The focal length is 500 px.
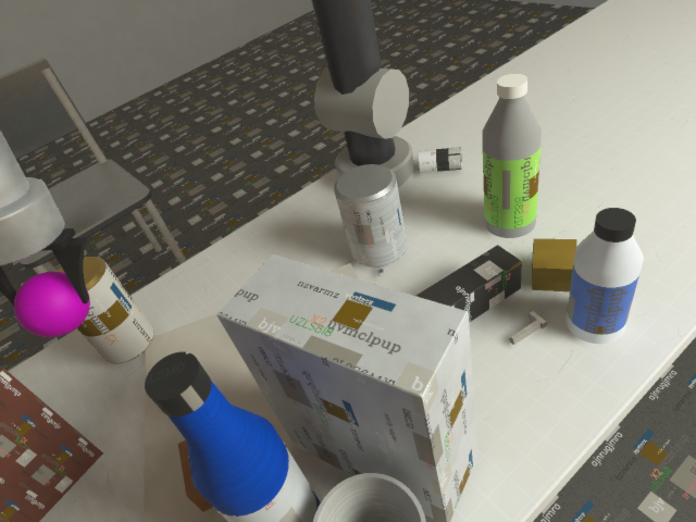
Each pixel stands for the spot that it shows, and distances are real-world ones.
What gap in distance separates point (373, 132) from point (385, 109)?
3.4 cm

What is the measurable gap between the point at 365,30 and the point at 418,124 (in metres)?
0.277

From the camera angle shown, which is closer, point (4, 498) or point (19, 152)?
point (4, 498)

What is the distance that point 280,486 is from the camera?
12.77 inches

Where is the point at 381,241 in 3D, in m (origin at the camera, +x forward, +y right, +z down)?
(0.596, 0.040, -0.023)

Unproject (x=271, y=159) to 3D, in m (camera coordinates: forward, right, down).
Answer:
(2.569, -0.397, -0.526)

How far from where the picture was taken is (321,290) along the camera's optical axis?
1.111 ft

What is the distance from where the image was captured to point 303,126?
275.8cm

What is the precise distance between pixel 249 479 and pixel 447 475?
0.465ft

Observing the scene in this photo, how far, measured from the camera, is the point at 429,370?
0.276 meters

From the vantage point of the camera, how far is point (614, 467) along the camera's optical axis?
117.0 centimetres

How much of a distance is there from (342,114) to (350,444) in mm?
452

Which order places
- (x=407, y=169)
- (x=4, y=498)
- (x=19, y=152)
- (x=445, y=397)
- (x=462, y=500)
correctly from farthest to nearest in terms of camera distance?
1. (x=19, y=152)
2. (x=407, y=169)
3. (x=4, y=498)
4. (x=462, y=500)
5. (x=445, y=397)

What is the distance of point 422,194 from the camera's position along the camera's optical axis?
0.720m

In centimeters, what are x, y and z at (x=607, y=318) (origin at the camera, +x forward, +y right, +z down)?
(45.9, 24.0, 5.3)

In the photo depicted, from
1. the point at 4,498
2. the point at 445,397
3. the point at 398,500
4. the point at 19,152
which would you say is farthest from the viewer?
the point at 19,152

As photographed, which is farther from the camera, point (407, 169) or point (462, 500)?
point (407, 169)

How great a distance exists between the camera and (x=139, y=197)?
162.9 centimetres

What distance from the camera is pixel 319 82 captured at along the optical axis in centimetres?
68.9

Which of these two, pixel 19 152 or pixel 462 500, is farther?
pixel 19 152

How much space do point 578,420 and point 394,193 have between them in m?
0.296

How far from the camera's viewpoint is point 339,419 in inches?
14.00

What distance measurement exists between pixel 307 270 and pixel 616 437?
1.180 metres
